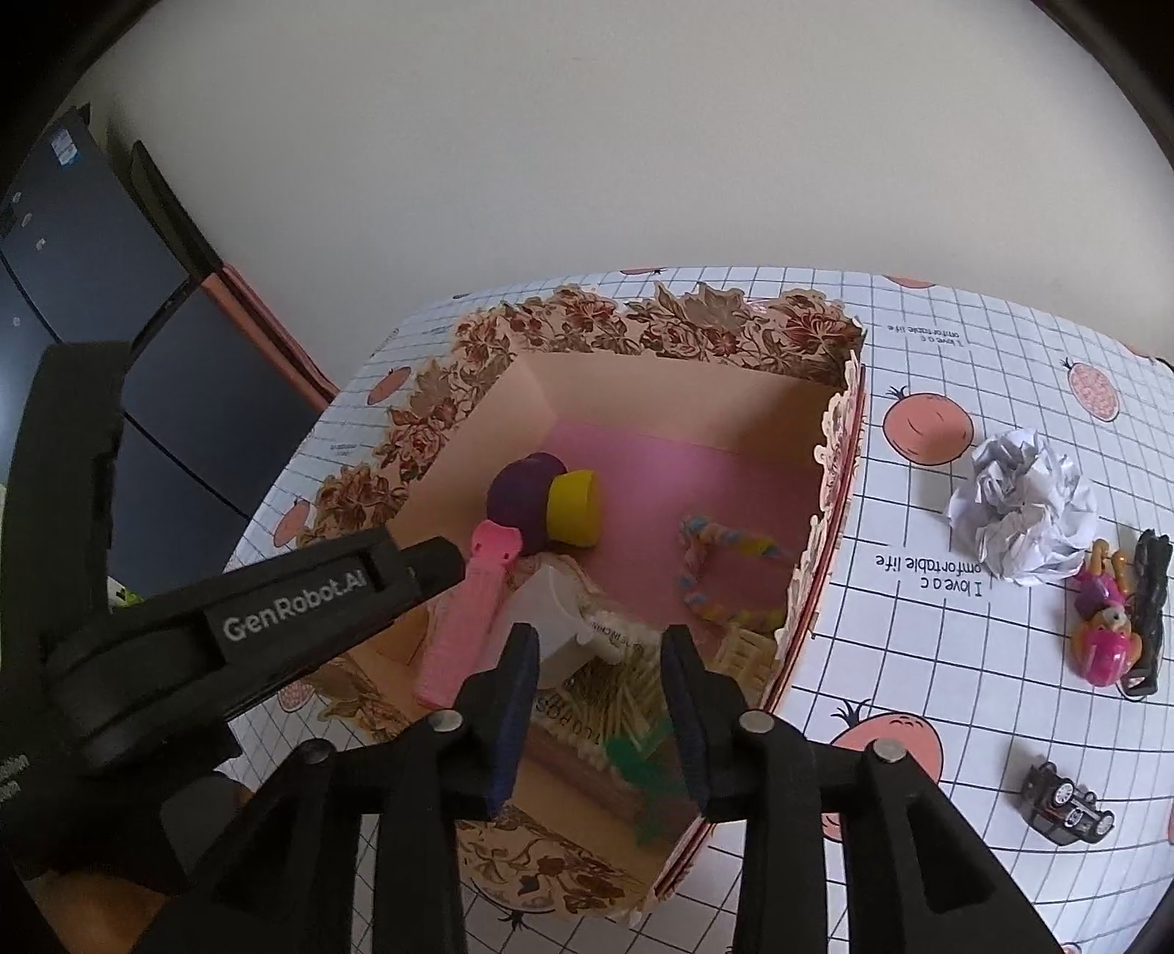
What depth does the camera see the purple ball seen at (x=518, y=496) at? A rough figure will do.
0.25 m
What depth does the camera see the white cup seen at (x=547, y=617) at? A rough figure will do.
0.20 m
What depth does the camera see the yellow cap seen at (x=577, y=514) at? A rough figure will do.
0.24 m
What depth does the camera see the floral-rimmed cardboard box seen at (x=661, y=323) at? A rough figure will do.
0.22 m
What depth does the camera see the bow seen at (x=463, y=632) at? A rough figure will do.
0.21 m
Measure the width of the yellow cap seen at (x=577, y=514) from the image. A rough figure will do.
0.03 m
